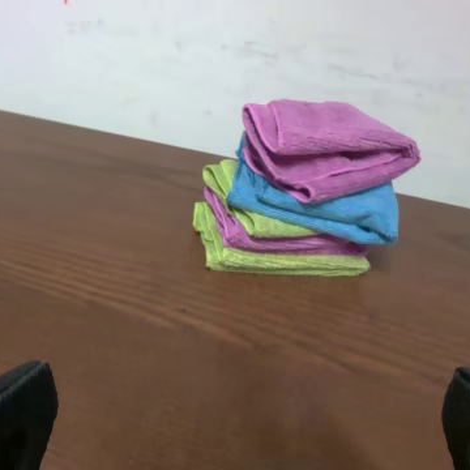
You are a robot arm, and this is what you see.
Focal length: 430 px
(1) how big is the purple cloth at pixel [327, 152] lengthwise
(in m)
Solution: 0.160 metres
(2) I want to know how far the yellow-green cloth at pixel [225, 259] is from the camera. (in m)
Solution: 0.390 metres
